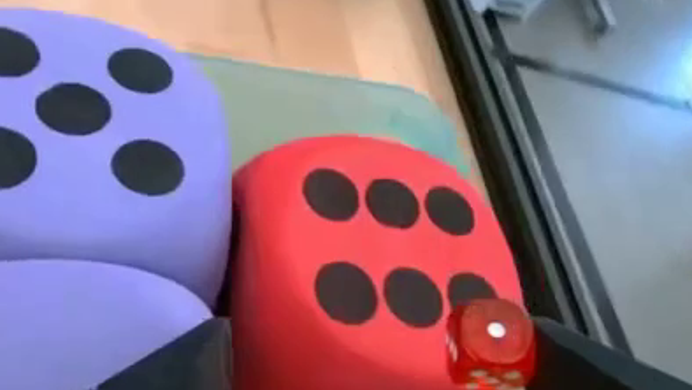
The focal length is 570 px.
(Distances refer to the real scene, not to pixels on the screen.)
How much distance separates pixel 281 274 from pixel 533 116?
7.193ft

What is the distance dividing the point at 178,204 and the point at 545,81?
95.34 inches

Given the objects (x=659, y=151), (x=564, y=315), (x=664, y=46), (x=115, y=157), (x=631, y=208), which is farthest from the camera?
(x=664, y=46)

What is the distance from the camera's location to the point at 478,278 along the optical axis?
0.158 m

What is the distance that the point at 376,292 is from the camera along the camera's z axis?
0.143 m

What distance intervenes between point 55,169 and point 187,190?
0.030 meters

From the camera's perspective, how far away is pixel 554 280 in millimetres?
287

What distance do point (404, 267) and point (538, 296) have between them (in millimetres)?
158

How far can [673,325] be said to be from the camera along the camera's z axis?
182.9cm

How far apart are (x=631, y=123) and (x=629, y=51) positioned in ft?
1.759

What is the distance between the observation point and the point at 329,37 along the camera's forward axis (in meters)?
0.357

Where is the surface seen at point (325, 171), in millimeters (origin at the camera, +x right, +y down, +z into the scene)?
(-6, -6, 160)

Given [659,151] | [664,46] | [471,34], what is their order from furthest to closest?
[664,46] → [659,151] → [471,34]

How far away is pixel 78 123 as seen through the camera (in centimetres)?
13.9

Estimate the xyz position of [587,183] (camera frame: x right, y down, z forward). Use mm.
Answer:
(837, -35, 2092)

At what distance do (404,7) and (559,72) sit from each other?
223.2 centimetres

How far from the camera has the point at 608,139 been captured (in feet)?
7.607

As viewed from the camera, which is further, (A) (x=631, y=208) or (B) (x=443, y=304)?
(A) (x=631, y=208)

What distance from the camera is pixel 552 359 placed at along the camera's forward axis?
9.5 cm

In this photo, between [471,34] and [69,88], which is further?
[471,34]

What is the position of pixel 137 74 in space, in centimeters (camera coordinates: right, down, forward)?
(-5.5, -3.2, 15.6)

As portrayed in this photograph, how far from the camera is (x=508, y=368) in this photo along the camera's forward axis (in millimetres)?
94

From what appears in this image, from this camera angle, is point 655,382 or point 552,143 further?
point 552,143
